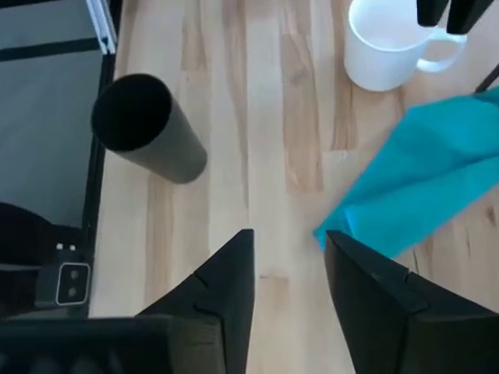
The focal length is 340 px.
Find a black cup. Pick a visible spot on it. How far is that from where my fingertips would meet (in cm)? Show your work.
Where the fingertips would meet: at (298, 244), depth: about 10.9 cm
Black cup: at (140, 128), depth: about 35.4 cm
Forward = object depth - fingertip depth = 35.4 - 10.9 = 24.5 cm
Right of the fingertips: about -14.1 cm
Down from the fingertips: about -8.0 cm
Total distance = sqrt(forward^2 + right^2 + down^2) = sqrt(24.5^2 + (-14.1)^2 + (-8.0)^2) = 29.4 cm
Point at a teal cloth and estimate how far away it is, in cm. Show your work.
Pixel: (465, 139)
Opposite edges: (407, 112), (471, 202)
Span in the image = sqrt((471 - 407)^2 + (202 - 112)^2) = 110 px
True span: about 11.6 cm
Distance from the camera = focal length * true span / span in the image = 340 * 11.6 / 110 = 35.9 cm
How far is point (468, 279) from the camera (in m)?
0.34
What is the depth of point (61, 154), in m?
1.43
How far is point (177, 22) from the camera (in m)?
0.48
